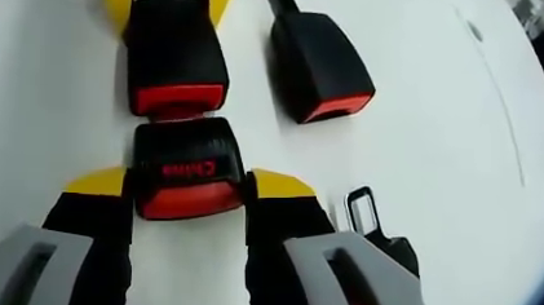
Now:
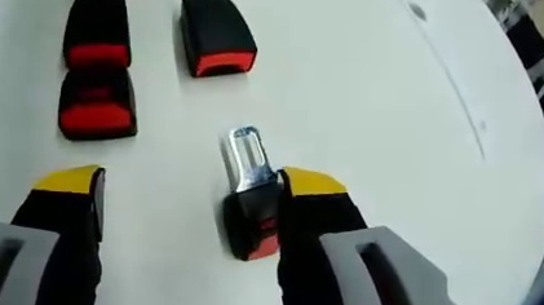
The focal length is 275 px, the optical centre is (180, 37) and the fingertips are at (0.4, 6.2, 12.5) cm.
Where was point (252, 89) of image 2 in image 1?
[358, 136]
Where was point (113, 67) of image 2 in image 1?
[204, 117]
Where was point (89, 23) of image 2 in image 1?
[165, 54]
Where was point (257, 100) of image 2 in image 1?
[366, 150]
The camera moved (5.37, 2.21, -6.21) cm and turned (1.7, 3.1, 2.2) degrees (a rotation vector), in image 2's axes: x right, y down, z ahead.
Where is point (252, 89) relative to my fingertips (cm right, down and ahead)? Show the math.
In image 1: (358, 136)
Lens distortion: too large to triangulate
Depth by eye ≈ 21.3 cm
Right of the camera ≈ 5.8 cm
Down from the camera ≈ 4.2 cm
Offset = (right, down, depth) - fingertips = (5.8, 4.2, 21.3) - (0.4, 6.2, 12.5) = (5.4, -2.0, 8.8) cm
If I closed now, would that point be between the fingertips? no
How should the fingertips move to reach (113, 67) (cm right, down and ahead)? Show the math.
In image 1: (204, 117)
Lens distortion: small
Corrected for the turn = (204, 117) rotated by (-1.7, -3.1, -2.2) degrees = (192, 125)
Shift in x = 192 - 113 = 79 px
Pixels from centre = 192 - 180 = 12 px
Depth = (focal length × move right - pixels from centre × move ahead) / shift = (275 × 5.37 - 12 × (-6.21)) / 79 = (1476.75 - (-74.52)) / 79 = 1551.27 / 79 = 19.6 cm
Right of the camera = (x - centre x) × depth / focal length = (113 - 180) × 19.6 / 275 = -4.8 cm
Down from the camera = (y - centre y) × depth / focal length = (67 - 37) × 19.6 / 275 = 2.1 cm
Offset = (right, down, depth) - fingertips = (-4.8, 2.1, 19.6) - (0.4, 6.2, 12.5) = (-5.2, -4.1, 7.1) cm
If I closed now, would that point be between the fingertips? no
